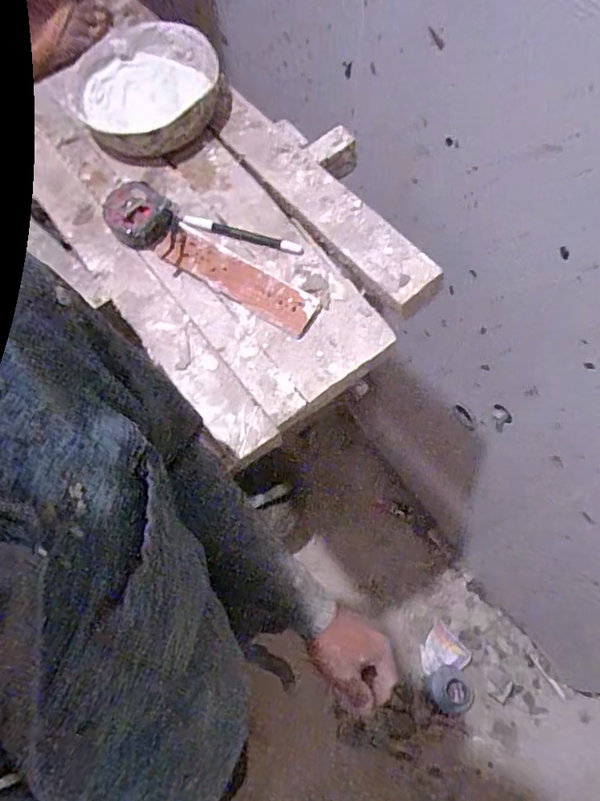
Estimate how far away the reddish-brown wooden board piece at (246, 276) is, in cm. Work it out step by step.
Endpoints: (165, 236), (310, 321)
Actual size: about 18.4 cm
Size in pixels = sqrt((310 - 165)^2 + (321 - 236)^2) = 168 px
Focal length: about 550 px
Distance = focal length * actual size / size in pixels = 550 * 18.4 / 168 = 60.2 cm
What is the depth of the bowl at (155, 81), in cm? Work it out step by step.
Endpoints: (73, 92), (219, 91)
Actual size: about 18.3 cm
Size in pixels = sqrt((219 - 73)^2 + (92 - 91)^2) = 146 px
Distance = focal length * actual size / size in pixels = 550 * 18.3 / 146 = 68.9 cm
